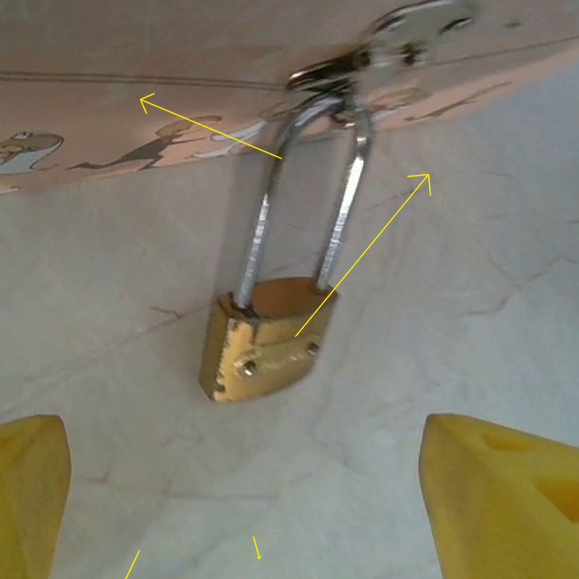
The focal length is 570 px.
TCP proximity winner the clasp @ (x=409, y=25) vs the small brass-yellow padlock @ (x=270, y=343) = small brass-yellow padlock
